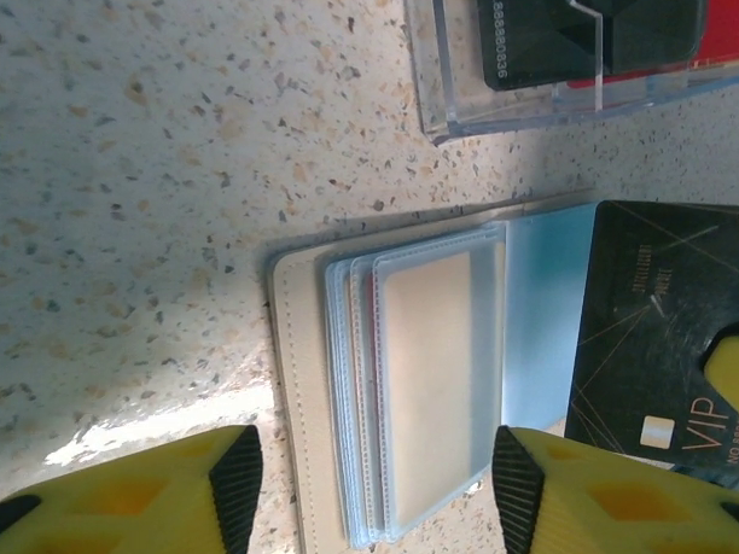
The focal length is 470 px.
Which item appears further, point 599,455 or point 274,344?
point 274,344

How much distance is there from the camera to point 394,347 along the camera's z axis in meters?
0.14

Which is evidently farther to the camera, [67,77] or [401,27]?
[401,27]

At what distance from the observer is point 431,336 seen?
0.483 ft

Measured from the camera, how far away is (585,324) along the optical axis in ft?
0.50

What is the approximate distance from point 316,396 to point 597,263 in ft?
0.31

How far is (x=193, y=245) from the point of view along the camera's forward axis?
4.28 inches

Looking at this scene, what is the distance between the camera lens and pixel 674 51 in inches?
4.67

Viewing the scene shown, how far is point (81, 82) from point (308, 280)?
67mm

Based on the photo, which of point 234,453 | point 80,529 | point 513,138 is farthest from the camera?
point 513,138

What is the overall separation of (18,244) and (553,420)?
20.4 centimetres

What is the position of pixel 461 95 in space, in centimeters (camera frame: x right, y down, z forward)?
(2.9, -5.7, 14.7)

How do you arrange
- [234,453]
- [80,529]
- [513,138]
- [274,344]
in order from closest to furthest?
[80,529], [234,453], [274,344], [513,138]

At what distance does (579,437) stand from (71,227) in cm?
15.8

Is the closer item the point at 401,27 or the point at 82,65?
the point at 82,65

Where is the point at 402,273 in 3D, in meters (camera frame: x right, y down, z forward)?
(0.010, -0.001, 0.136)

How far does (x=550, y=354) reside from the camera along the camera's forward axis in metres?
0.20

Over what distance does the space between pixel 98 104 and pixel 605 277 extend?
143mm

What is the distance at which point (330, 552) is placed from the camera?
0.501 ft

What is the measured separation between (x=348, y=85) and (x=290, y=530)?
131 millimetres

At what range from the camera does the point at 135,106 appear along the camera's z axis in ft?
0.32

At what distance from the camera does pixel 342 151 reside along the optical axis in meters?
0.13

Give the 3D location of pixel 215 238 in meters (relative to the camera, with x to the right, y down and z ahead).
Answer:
(-0.037, -0.009, 0.112)
